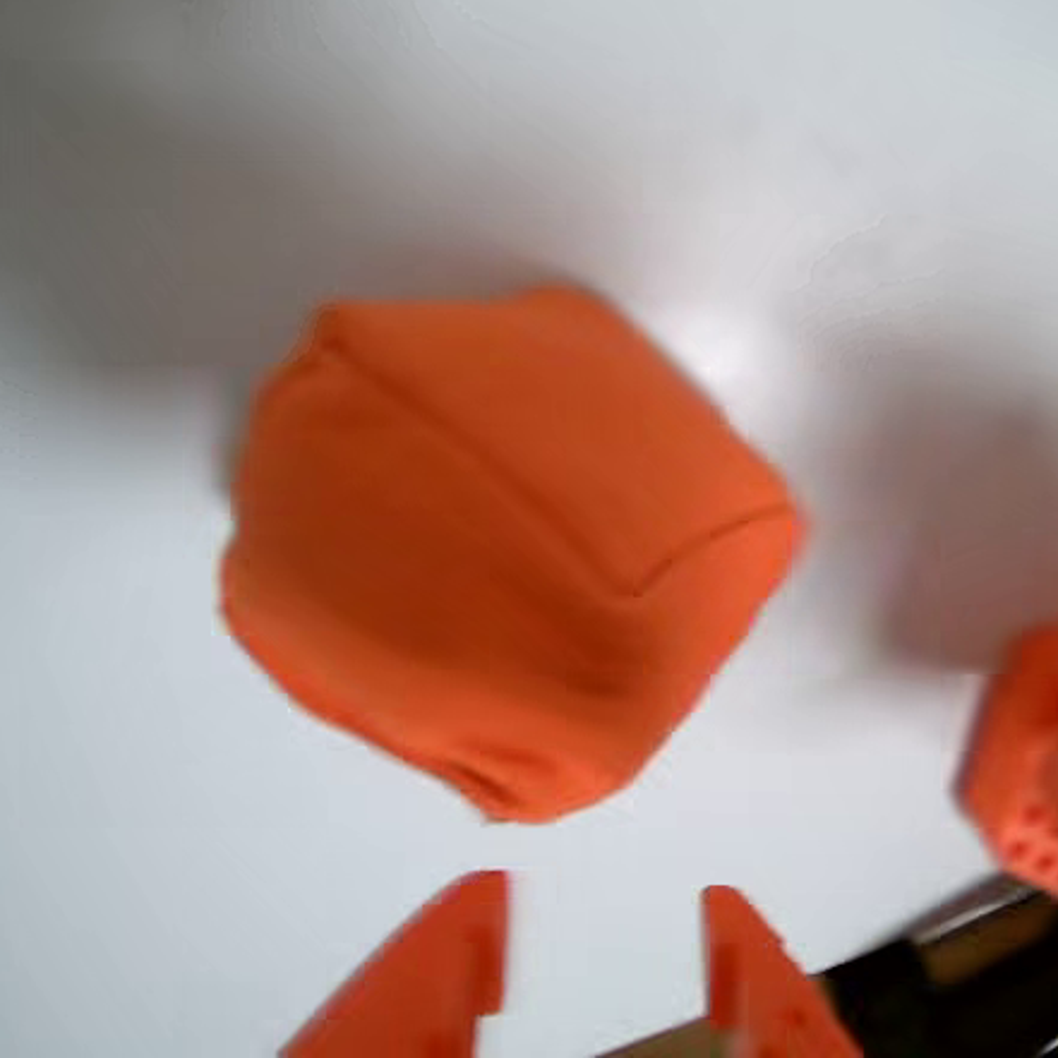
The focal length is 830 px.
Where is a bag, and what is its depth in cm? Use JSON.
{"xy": [505, 543], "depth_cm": 9.5}
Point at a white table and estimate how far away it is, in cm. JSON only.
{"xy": [82, 869], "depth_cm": 18.6}
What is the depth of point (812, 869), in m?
0.200
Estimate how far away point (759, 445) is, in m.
0.153
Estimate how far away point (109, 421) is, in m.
0.144
